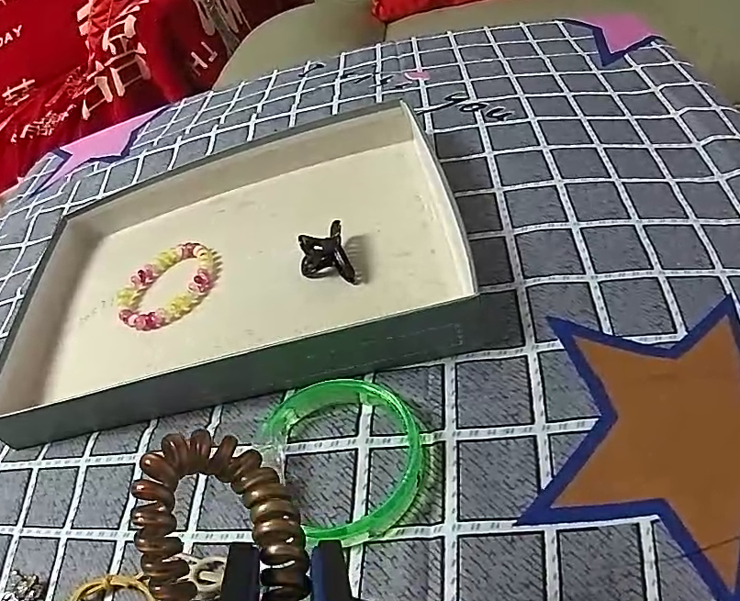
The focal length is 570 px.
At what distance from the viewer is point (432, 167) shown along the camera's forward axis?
333 mm

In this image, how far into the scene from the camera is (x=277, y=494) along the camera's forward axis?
0.123 m

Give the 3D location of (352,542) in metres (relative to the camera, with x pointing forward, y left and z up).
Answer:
(0.209, 0.006, -0.095)

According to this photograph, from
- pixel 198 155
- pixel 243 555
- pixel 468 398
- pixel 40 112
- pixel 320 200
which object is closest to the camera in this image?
pixel 243 555

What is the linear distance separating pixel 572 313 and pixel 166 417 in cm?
21.4

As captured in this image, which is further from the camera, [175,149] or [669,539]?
[175,149]

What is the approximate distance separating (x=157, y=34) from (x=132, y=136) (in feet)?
1.390

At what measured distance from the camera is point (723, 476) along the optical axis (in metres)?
0.191

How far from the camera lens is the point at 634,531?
0.611ft

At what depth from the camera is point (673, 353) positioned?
0.777 feet

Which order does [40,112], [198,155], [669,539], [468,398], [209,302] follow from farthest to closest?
[40,112]
[198,155]
[209,302]
[468,398]
[669,539]

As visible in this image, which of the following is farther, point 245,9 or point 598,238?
point 245,9

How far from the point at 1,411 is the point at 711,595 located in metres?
0.380

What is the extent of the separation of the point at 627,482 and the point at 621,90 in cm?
34.4

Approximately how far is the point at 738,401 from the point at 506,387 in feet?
0.364

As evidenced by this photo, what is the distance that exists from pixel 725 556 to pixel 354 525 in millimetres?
151

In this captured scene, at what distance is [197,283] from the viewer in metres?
0.338

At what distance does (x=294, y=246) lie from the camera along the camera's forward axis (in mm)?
348

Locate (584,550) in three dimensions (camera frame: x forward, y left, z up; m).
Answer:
(0.187, -0.084, -0.088)

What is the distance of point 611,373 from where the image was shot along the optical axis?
23.7 cm

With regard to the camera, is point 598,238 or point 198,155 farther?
point 198,155

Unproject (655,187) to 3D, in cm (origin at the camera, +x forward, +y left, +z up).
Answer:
(32.1, -18.0, 7.8)

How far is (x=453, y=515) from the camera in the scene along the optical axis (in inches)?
8.18
